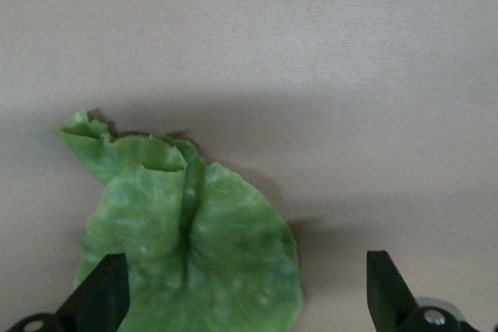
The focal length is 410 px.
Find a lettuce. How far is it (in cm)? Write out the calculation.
Position in the image: (208, 247)
Edge pixels: (81, 247), (283, 220)
Size in pixels = √((283 − 81)² + (247 − 220)²) = 204 px
Real size ≈ 10.1 cm
Depth = focal length × real size ÷ size in pixels = 410 × 10.1 ÷ 204 = 20.3 cm
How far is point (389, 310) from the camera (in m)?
0.118
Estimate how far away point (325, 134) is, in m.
0.214
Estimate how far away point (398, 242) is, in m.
0.220
